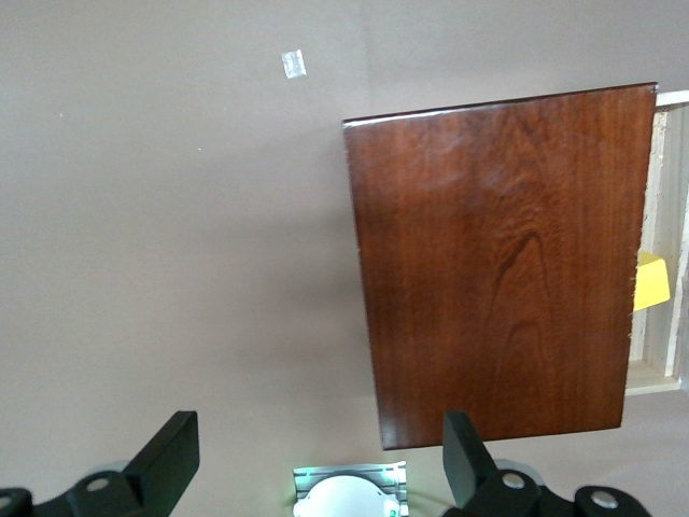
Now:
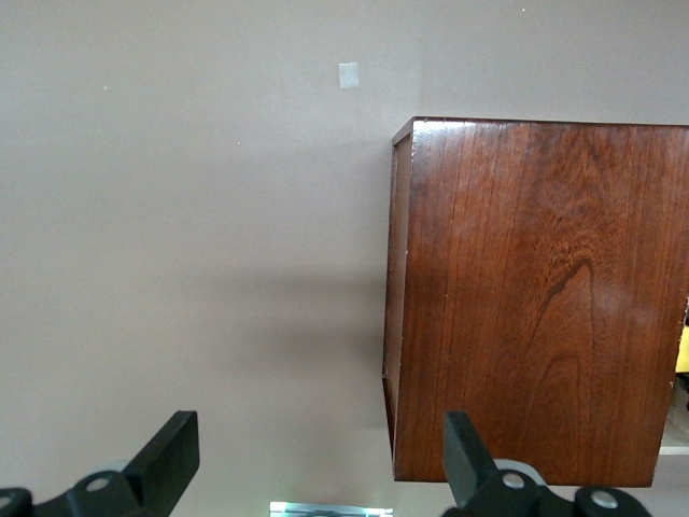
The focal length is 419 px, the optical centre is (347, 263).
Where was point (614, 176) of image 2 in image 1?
[550, 148]
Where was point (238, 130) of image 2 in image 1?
[196, 137]
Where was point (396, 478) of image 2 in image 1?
[385, 448]
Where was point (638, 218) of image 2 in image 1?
[580, 185]
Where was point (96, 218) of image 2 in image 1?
[82, 241]
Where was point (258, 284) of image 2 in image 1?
[245, 280]
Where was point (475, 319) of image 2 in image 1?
[433, 302]
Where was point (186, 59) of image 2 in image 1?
[132, 74]
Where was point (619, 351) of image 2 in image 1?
[576, 312]
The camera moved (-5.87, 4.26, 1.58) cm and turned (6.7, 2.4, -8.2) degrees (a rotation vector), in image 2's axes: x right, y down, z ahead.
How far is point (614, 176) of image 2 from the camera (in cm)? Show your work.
In image 1: (550, 148)
Lens distortion: small
Without the rotation = (550, 148) rotated by (-6.7, -2.4, 8.2) degrees = (535, 228)
Shift in x = 535 - 614 = -79 px
Pixels from centre = 535 - 347 = 188 px
Depth = (focal length * move right - pixels from centre * move ahead) / shift = (419 * (-5.87) - 188 * 1.58) / (-79) = (-2459.53 - 297.04) / (-79) = -2756.57 / (-79) = 34.9 cm
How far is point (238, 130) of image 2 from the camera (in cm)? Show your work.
In image 1: (196, 137)
Lens distortion: small
Without the rotation = (196, 137) rotated by (-6.7, -2.4, 8.2) degrees = (197, 166)
Shift in x = 197 - 238 = -41 px
Pixels from centre = 197 - 347 = -150 px
Depth = (focal length * move right - pixels from centre * move ahead) / shift = (419 * (-5.87) - (-150) * 1.58) / (-41) = (-2459.53 - (-237)) / (-41) = -2222.53 / (-41) = 54.2 cm
